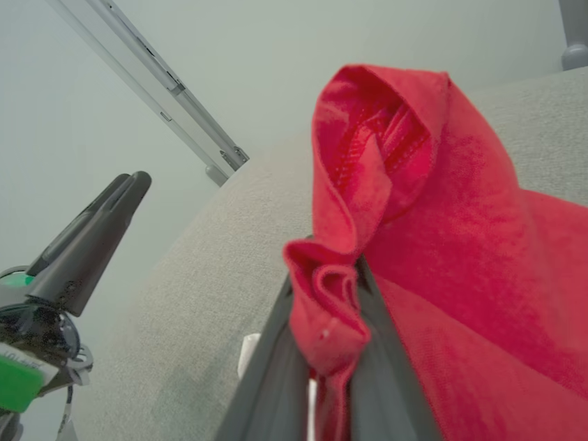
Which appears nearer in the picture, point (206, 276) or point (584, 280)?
point (584, 280)

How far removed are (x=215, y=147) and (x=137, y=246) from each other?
16.55 inches

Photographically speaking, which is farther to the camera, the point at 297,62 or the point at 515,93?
the point at 297,62

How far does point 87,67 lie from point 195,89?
0.34 meters

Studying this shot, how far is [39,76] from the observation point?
0.80 metres

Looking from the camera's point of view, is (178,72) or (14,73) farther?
(178,72)

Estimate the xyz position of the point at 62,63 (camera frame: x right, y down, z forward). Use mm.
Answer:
(-550, -374, 828)

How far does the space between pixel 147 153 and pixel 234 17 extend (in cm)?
48.9

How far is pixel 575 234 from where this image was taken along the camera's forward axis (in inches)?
6.91

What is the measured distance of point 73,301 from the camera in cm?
23.5

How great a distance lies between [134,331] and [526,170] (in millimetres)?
416

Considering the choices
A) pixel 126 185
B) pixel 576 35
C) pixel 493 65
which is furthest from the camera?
pixel 493 65

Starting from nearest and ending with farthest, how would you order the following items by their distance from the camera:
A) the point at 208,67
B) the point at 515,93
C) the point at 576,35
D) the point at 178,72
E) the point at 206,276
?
the point at 515,93
the point at 206,276
the point at 576,35
the point at 208,67
the point at 178,72

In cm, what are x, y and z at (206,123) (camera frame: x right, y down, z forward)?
(-29.9, -33.3, 119.9)

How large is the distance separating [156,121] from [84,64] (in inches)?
10.22

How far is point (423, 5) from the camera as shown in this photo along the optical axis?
0.57 m

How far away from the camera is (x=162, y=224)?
43.52 inches

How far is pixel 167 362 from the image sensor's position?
32.3cm

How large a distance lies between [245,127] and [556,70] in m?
0.86

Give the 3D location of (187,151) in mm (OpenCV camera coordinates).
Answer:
(-352, -229, 1160)

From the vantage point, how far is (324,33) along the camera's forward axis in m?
0.72

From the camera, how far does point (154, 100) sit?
1.10 metres

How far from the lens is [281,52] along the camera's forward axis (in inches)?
32.44
